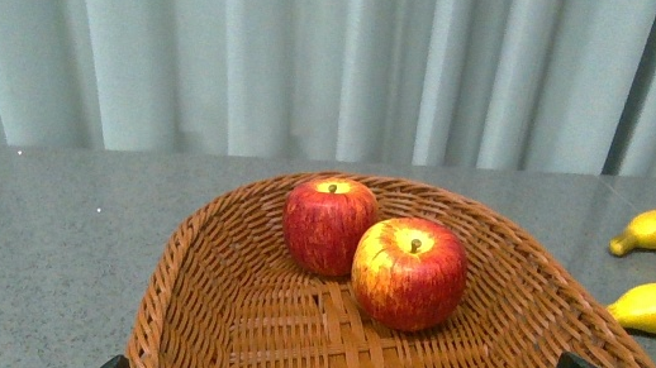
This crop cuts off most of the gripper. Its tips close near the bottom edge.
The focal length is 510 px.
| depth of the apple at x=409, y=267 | 29.2 cm |
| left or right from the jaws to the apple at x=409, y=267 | right |
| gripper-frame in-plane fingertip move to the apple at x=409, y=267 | 6.1 cm to the right / 8.3 cm down |
